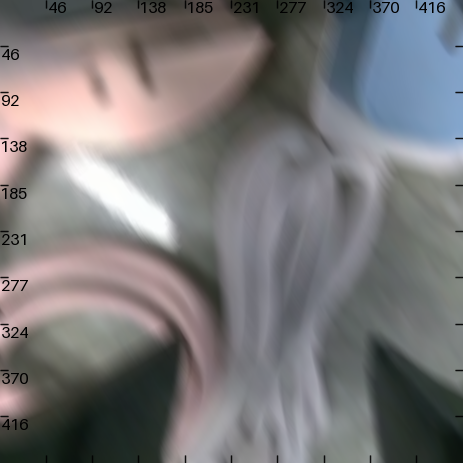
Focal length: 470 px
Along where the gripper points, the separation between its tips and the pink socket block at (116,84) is 3.5 cm.
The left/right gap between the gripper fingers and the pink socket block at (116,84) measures 4.0 cm to the left.
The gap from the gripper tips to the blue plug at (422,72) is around 9.2 cm.
